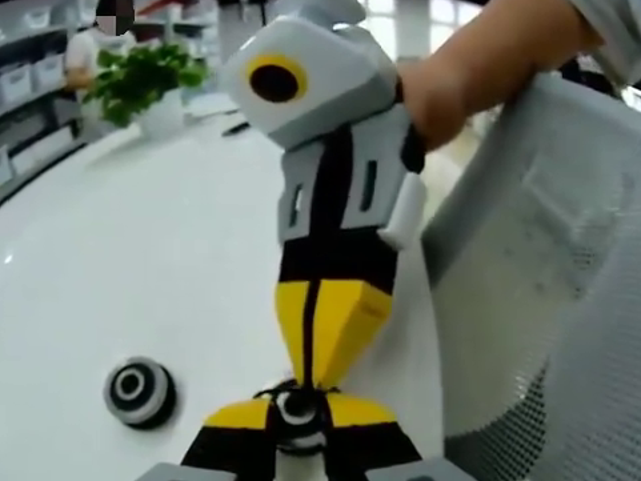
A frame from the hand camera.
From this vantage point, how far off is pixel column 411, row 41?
139.8 inches
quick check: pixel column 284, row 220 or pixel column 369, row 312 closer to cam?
Pixel column 369, row 312
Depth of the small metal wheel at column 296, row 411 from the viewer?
4.5 inches
